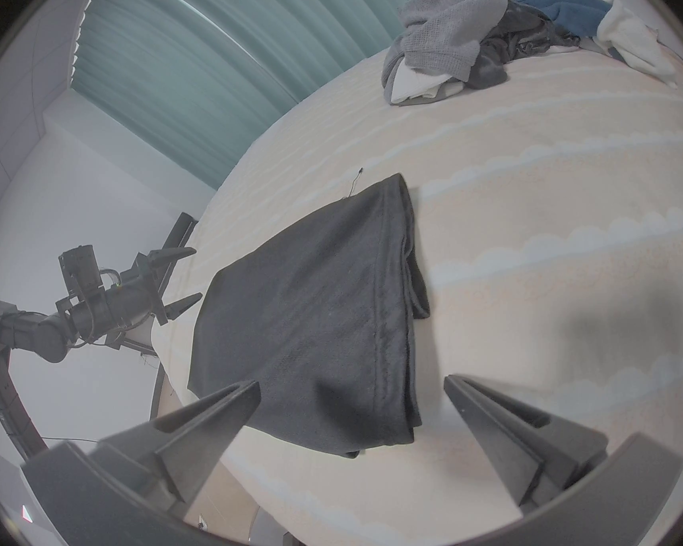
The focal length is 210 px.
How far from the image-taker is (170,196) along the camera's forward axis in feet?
6.014

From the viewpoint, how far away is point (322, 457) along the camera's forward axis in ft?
0.341

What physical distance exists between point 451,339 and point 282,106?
6.118 feet

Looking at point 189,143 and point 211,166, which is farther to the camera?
point 211,166

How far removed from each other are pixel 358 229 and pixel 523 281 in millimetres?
116

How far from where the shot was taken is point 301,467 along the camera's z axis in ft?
0.353

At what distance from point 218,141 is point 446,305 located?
7.758ft

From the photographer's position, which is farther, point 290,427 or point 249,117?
point 249,117

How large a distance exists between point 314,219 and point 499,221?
0.154 m

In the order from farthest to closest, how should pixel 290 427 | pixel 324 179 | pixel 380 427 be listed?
pixel 324 179 > pixel 290 427 > pixel 380 427

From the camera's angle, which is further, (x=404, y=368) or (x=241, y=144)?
(x=241, y=144)

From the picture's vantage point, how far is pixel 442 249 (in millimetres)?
123

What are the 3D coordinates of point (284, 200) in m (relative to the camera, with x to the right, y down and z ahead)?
(-0.091, -0.115, 0.314)

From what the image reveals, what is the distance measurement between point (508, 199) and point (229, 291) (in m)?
0.308

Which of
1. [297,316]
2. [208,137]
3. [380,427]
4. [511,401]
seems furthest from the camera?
[208,137]

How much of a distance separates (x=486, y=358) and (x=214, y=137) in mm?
2404

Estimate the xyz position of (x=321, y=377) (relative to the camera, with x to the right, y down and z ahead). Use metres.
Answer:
(-0.013, 0.066, 0.122)

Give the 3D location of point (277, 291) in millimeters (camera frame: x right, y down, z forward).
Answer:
(-60, 17, 188)

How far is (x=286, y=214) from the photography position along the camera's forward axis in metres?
0.284

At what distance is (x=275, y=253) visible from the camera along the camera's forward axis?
21.7cm

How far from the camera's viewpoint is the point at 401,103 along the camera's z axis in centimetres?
23.8

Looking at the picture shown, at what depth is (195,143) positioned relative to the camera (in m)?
1.639

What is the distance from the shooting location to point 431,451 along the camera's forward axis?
7.5 cm
